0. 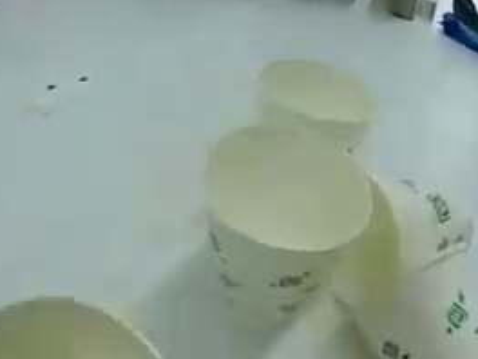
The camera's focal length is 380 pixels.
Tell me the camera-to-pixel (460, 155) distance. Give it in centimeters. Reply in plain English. The camera is 34.0 centimeters from pixel (460, 155).
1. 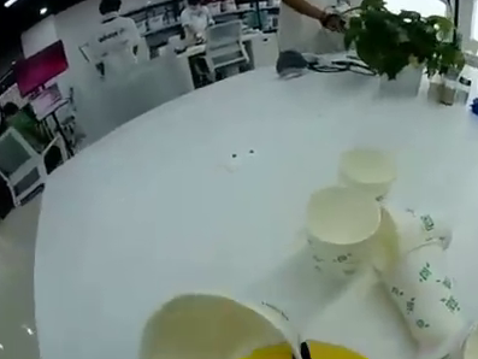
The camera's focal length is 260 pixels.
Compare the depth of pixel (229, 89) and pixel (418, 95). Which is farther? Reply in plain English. The farther one is pixel (229, 89).
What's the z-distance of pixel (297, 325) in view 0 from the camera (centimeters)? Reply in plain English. Roughly 19.5 centimeters from the viewpoint.
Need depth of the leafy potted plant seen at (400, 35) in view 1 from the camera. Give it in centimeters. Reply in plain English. 49.7 centimeters.
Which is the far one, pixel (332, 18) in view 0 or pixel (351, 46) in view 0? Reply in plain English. Pixel (332, 18) in view 0 is more distant.
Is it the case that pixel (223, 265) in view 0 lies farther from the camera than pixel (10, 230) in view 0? no
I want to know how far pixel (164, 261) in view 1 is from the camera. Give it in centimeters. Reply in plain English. Estimated at 32.4 centimeters.
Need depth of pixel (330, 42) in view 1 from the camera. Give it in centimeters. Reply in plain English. Roughly 119.4 centimeters from the viewpoint.
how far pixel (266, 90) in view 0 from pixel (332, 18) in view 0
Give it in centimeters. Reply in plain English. Somewhere around 43.9 centimeters.
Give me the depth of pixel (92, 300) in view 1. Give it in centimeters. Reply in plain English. Depth: 29.7 centimeters.
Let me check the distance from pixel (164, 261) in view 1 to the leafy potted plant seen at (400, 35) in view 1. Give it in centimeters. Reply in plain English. I'd say 73.0 centimeters.
